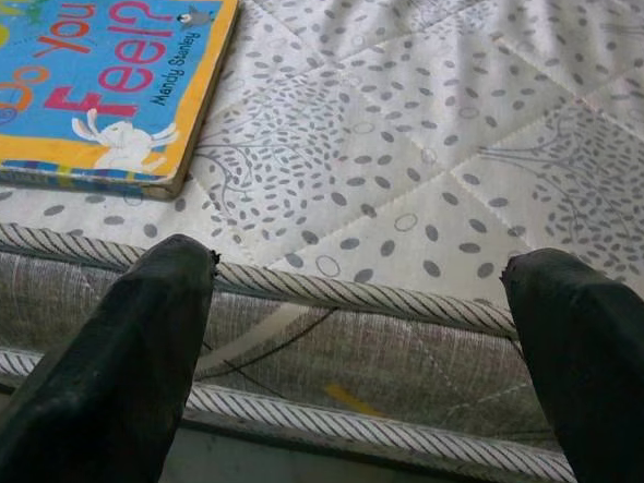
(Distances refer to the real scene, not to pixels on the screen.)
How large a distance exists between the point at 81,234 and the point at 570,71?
25.5 cm

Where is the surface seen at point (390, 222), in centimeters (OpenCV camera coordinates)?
(2.9, -0.8, 18.6)

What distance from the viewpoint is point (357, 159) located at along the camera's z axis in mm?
205

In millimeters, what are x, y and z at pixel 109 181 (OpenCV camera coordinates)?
(-90, -26, 189)

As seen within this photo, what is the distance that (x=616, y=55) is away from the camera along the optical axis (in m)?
0.247

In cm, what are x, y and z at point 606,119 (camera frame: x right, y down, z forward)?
(14.2, -6.1, 22.0)

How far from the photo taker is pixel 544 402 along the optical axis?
0.085 m

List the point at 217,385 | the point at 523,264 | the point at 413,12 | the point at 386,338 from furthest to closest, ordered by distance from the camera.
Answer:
the point at 413,12, the point at 217,385, the point at 386,338, the point at 523,264

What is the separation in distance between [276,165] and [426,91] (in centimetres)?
9.0

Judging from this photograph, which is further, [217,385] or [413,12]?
[413,12]

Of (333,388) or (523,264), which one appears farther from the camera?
(333,388)

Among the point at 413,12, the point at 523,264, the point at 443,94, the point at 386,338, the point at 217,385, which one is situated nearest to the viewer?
the point at 523,264

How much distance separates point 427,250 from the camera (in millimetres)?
180

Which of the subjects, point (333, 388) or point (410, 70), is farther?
point (410, 70)

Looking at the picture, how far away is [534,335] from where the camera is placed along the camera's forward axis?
88mm

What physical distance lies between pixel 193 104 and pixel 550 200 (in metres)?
0.173

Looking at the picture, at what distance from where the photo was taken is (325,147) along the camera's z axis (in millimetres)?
208

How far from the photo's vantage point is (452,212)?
0.190 metres

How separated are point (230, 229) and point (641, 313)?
0.147 m

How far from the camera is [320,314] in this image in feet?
0.558

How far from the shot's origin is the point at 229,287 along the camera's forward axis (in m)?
0.172

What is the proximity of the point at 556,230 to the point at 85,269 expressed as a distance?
192 millimetres

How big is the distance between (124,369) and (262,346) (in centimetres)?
11.5
